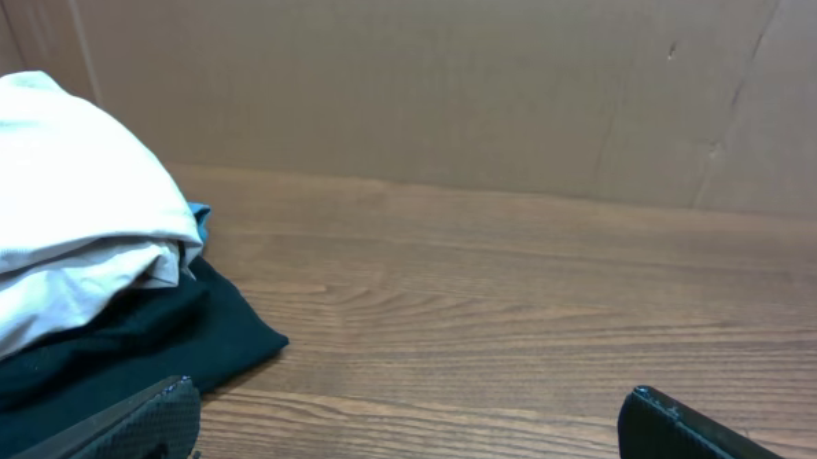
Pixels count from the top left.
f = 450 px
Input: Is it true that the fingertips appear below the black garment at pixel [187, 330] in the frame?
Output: Yes
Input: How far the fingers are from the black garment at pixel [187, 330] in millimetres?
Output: About 247mm
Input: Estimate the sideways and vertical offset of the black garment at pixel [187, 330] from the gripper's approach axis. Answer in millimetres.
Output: Left 149mm, down 107mm
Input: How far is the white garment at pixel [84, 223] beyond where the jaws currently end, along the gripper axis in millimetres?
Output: About 149mm
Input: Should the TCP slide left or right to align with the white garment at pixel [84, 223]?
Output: Left
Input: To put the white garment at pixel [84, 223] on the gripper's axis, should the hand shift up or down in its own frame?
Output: Down
